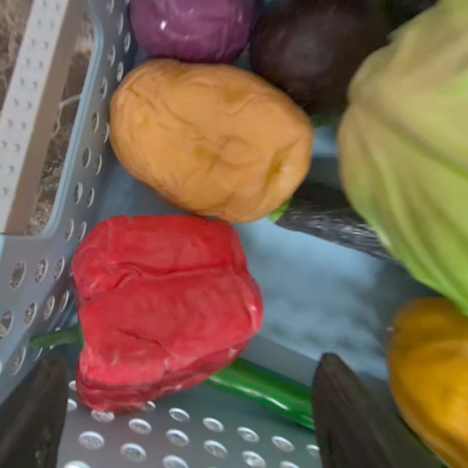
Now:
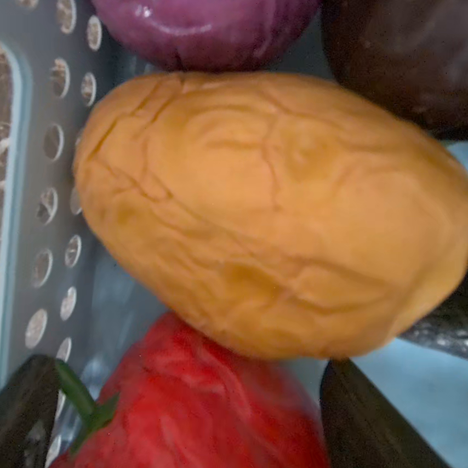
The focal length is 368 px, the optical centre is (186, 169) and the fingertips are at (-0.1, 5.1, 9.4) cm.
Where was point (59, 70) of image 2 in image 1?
[112, 52]
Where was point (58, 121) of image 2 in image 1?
[106, 79]
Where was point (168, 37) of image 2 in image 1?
[174, 39]
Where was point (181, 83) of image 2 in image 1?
[179, 62]
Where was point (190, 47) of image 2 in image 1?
[184, 46]
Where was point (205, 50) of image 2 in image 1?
[191, 49]
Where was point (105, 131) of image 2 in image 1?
[136, 77]
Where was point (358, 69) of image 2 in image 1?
[263, 70]
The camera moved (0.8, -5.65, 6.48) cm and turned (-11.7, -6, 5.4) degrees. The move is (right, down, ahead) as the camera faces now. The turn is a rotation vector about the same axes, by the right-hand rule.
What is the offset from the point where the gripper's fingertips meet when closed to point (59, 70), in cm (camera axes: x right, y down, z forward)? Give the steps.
Same point in image 1: (112, 52)
Lens distortion: small
Without the rotation = (112, 52) rotated by (11.7, 6, -5.4) degrees = (132, -28)
Parallax in y = -28 - 70 = -98 px
Pixels from centre = -28 - 169 = -197 px
Depth = (focal length × move down - pixels from centre × move ahead) / parallax = (368 × (-5.65) - (-197) × 6.48) / (-98) = (-2079.2 - (-1276.56)) / (-98) = -802.64 / (-98) = 8.2 cm
Right of the camera ≈ -2.8 cm
Down from the camera ≈ -2.0 cm
From the fingertips = (right, down, depth) - fingertips = (-2.8, -2.0, 8.2) - (-0.1, 5.1, 9.4) = (-2.7, -7.1, -1.2) cm
Is that point where the fingertips would close? no
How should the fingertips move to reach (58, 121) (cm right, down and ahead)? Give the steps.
Same point in image 1: (106, 79)
Lens distortion: small
Without the rotation = (106, 79) rotated by (11.7, 6, -5.4) degrees = (129, 3)
Parallax in y = 3 - 121 = -118 px
Pixels from centre = 3 - 169 = -166 px
Depth = (focal length × move down - pixels from centre × move ahead) / parallax = (368 × (-5.65) - (-166) × 6.48) / (-118) = (-2079.2 - (-1075.68)) / (-118) = -1003.52 / (-118) = 8.5 cm
Right of the camera = (x - centre x) × depth / focal length = (58 - 186) × 8.5 / 368 = -3.0 cm
Down from the camera = (y - centre y) × depth / focal length = (121 - 169) × 8.5 / 368 = -1.1 cm
From the fingertips = (right, down, depth) - fingertips = (-3.0, -1.1, 8.5) - (-0.1, 5.1, 9.4) = (-2.9, -6.2, -0.9) cm
Is that point where the fingertips would close? no
